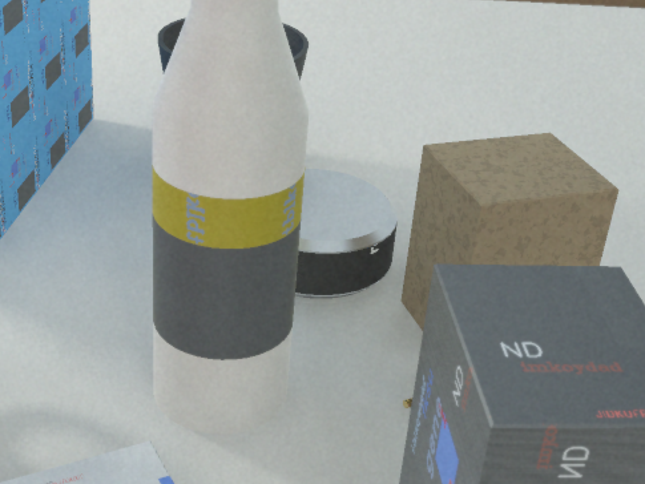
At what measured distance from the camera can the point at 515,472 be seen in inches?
11.26

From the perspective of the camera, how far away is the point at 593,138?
73.4 centimetres

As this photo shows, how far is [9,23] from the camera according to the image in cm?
53.5

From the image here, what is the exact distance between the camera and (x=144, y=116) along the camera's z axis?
0.710 m

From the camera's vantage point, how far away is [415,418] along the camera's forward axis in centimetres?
36.7

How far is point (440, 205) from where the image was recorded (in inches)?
19.12

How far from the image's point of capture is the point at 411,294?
0.529 m

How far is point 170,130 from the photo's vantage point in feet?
1.251

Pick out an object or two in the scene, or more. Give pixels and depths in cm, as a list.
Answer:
- box [547,428]: 27.9 cm
